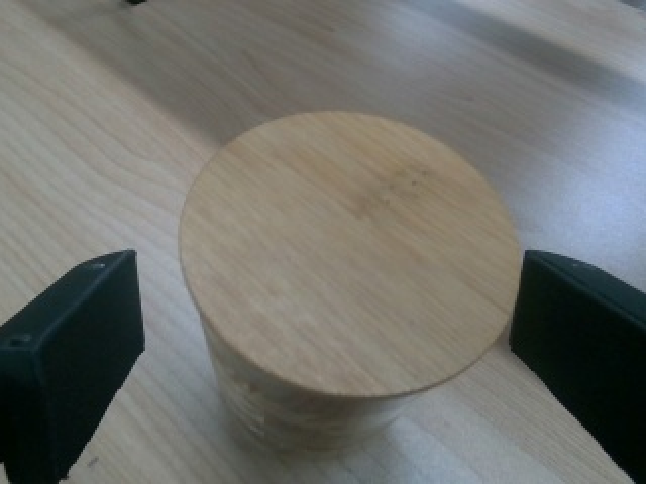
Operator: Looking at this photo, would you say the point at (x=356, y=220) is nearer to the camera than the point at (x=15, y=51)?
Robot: Yes
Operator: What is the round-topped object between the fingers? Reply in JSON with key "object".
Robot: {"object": "jar with a wooden lid"}
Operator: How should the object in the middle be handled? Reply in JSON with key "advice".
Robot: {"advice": "Grip the sides gently and evenly, and keep it upright."}
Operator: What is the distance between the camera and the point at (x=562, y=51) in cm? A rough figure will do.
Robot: 29 centimeters
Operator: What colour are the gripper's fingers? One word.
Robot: Black
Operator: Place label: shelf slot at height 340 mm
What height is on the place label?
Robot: 340 mm
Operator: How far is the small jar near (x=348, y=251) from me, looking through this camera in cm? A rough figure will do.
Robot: 9 centimeters
